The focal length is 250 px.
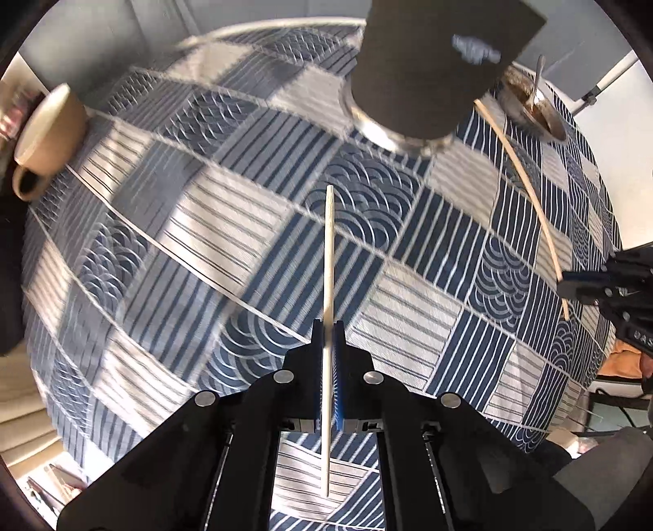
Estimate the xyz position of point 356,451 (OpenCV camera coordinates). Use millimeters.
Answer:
(23, 134, 145)

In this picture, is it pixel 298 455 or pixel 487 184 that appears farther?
pixel 487 184

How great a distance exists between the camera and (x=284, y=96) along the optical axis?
0.184 meters

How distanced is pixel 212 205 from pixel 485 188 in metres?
0.234

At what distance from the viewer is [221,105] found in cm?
17.6

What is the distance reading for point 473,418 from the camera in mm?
53

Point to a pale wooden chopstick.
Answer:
[328,262]

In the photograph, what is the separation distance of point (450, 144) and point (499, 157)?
71 mm

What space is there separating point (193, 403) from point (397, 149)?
21.2cm

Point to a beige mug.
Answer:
(44, 135)

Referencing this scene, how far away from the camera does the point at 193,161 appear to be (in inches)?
6.48

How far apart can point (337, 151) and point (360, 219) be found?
0.189 ft

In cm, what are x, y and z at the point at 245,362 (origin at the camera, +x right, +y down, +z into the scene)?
(-5.2, 6.2, 14.7)

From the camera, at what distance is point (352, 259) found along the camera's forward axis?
0.167m

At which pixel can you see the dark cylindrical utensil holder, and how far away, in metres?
(428, 61), 0.103 metres

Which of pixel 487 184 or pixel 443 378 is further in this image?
pixel 487 184

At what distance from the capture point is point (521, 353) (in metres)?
0.172

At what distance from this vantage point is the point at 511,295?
0.179 meters

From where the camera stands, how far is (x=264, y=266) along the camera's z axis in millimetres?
159
